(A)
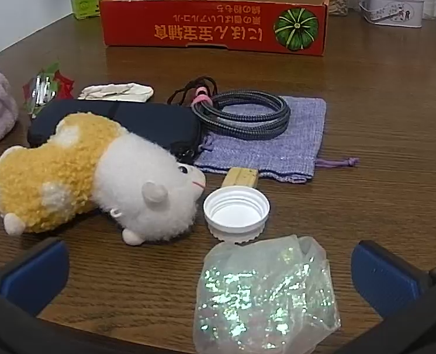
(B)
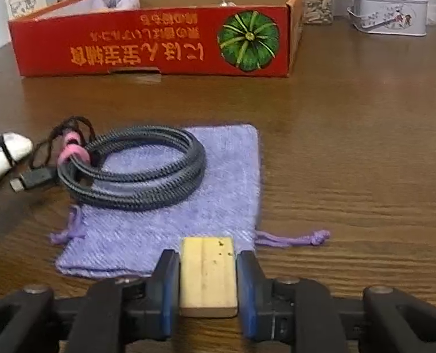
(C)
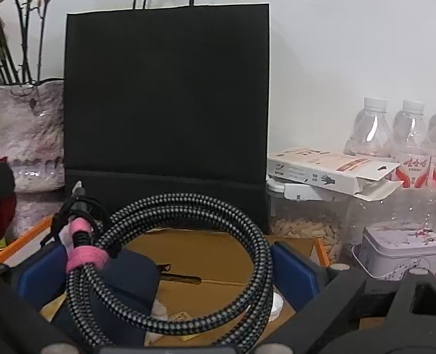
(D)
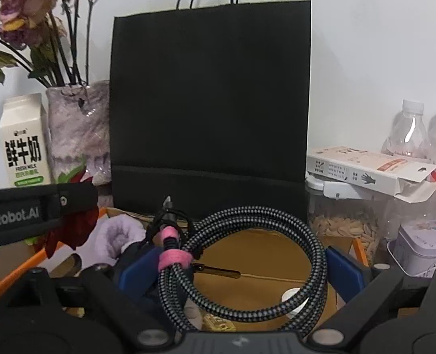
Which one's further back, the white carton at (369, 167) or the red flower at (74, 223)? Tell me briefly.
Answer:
The white carton, I'd say.
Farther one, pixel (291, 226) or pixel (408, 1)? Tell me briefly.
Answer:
Pixel (408, 1) lies farther out.
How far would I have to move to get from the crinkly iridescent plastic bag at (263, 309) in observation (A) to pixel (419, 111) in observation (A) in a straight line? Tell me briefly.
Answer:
Roughly 0.342 m in a straight line.
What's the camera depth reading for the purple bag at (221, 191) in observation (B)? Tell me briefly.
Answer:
Roughly 0.235 m from the viewpoint.
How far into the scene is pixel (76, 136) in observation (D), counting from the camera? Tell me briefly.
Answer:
Pixel (76, 136) in observation (D) sits about 0.379 m away.
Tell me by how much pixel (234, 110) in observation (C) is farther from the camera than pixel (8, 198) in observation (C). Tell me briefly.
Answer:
Roughly 0.242 m farther from the camera.
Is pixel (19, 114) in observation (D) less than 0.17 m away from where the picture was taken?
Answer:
No
